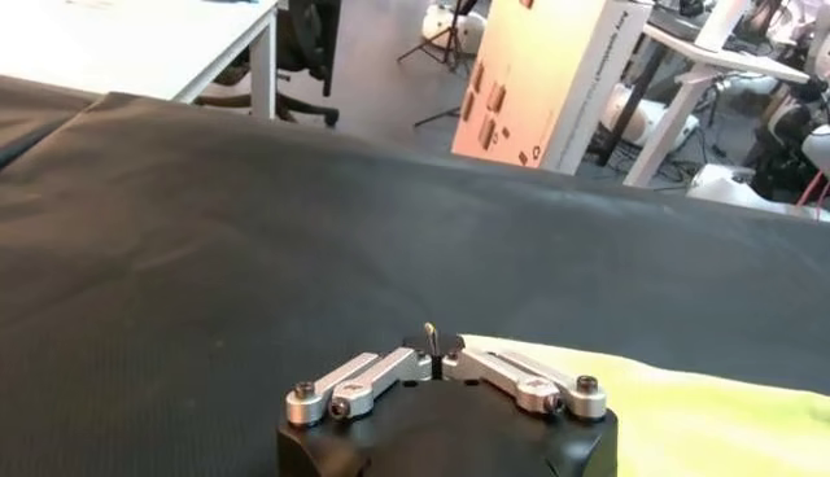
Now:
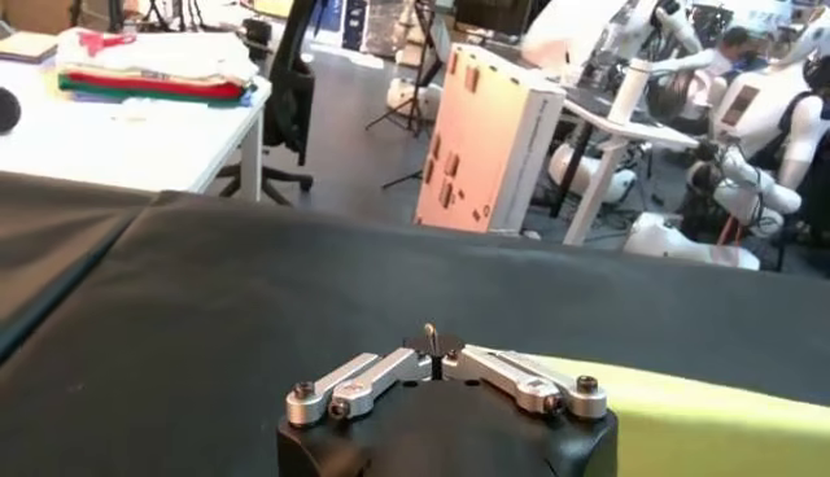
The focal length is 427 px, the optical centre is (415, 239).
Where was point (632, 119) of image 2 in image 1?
[724, 46]
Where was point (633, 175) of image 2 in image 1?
[696, 122]
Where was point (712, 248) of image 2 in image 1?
[789, 207]
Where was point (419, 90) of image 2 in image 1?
[458, 18]
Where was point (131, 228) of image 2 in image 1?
[49, 139]
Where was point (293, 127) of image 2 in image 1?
[317, 50]
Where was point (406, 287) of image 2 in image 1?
[456, 245]
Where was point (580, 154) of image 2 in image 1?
[639, 96]
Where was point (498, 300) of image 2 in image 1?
[593, 271]
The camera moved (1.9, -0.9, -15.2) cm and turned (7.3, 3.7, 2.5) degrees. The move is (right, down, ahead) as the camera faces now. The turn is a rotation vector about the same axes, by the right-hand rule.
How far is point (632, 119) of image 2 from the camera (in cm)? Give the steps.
In image 1: (724, 46)
Lens distortion: small
Corrected for the turn = (724, 46) rotated by (-7.3, -3.7, -2.5) degrees = (664, 103)
Disparity in x = 664 - 632 = 32 px
Pixels from centre = 664 - 415 = 249 px
Depth = (focal length * move right - pixels from centre * move ahead) / disparity = (427 * 1.9 - 249 * (-15.2)) / 32 = (811.3 - (-3784.8)) / 32 = 4596.1 / 32 = 143.6 cm
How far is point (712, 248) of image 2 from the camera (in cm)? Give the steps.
In image 1: (789, 207)
Lens distortion: small
Corrected for the turn = (789, 207) rotated by (-7.3, -3.7, -2.5) degrees = (741, 247)
Disparity in x = 741 - 712 = 29 px
Pixels from centre = 741 - 415 = 326 px
Depth = (focal length * move right - pixels from centre * move ahead) / disparity = (427 * 1.9 - 326 * (-15.2)) / 29 = (811.3 - (-4955.2)) / 29 = 5766.5 / 29 = 198.8 cm
